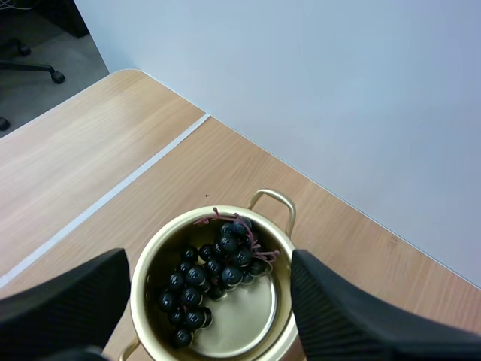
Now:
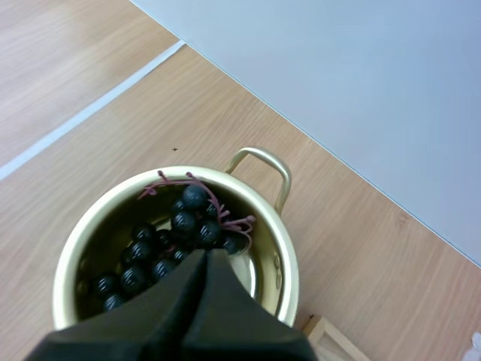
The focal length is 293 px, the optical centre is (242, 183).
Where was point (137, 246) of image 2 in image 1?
[186, 265]
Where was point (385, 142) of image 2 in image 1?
[374, 180]
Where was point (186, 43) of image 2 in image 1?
[210, 115]
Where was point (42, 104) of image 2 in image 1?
[106, 167]
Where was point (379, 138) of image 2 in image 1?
[369, 177]
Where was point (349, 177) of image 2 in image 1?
[346, 210]
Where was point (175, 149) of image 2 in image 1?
[207, 195]
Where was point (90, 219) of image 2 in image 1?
[153, 246]
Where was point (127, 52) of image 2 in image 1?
[167, 125]
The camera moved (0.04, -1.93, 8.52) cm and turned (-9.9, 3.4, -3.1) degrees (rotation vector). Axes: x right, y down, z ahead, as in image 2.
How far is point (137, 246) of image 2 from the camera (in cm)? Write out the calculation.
Same point in image 1: (186, 265)
Lens distortion: small
Corrected for the turn = (186, 265) rotated by (9.9, -3.4, 3.1) degrees = (167, 210)
Shift in y = 210 − 246 = -36 px
Pixels from centre = 210 − 183 = 27 px
Depth = (focal length × move down − pixels from centre × move ahead) / shift = (293 × (-1.93) − 27 × 8.52) / (-36) = (-565.49 − 230.04) / (-36) = -795.53 / (-36) = 22.1 cm
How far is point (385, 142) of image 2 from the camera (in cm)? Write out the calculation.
Same point in image 1: (374, 180)
Lens distortion: small
Corrected for the turn = (374, 180) rotated by (9.9, -3.4, 3.1) degrees = (357, 136)
Shift in x = 357 − 385 = -28 px
Pixels from centre = 357 − 242 = 115 px
Depth = (focal length × move right − pixels from centre × move ahead) / shift = (293 × 0.04 − 115 × 8.52) / (-28) = (11.72 − 979.8) / (-28) = -968.08 / (-28) = 34.6 cm
